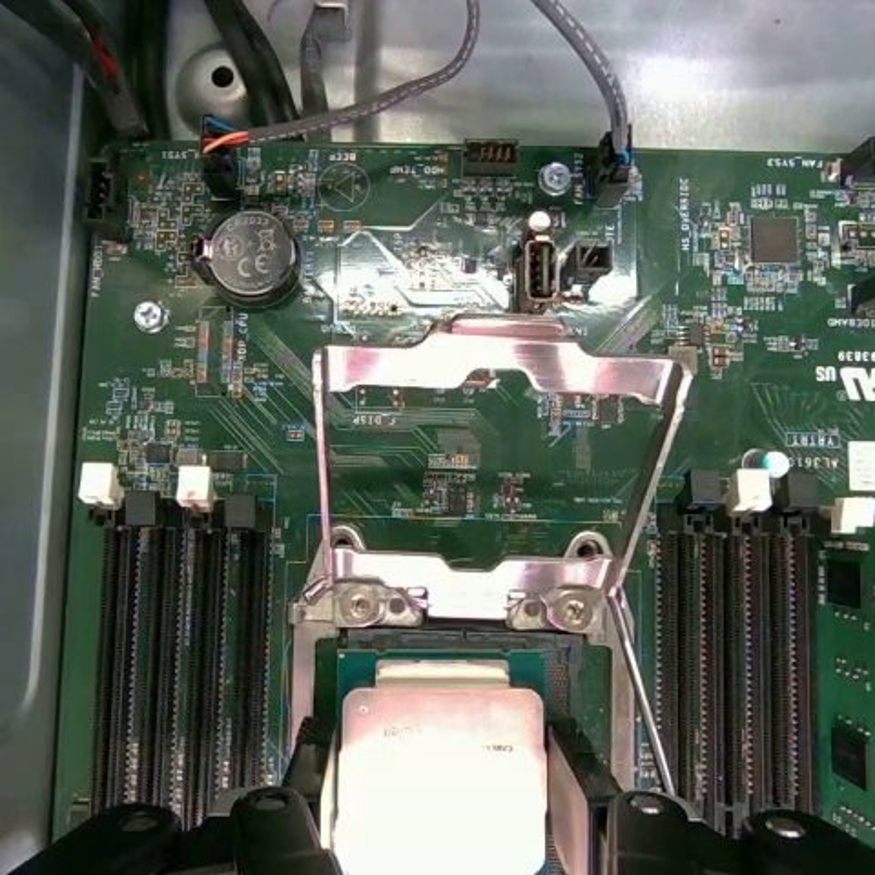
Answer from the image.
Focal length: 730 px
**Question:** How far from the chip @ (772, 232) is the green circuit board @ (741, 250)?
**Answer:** Around 0.009 m

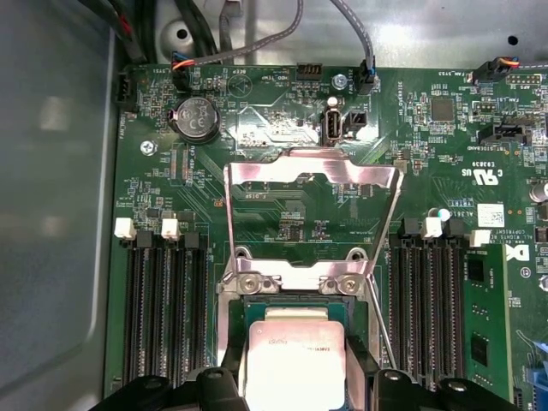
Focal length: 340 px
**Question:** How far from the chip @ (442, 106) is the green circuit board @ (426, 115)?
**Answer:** Around 0.009 m

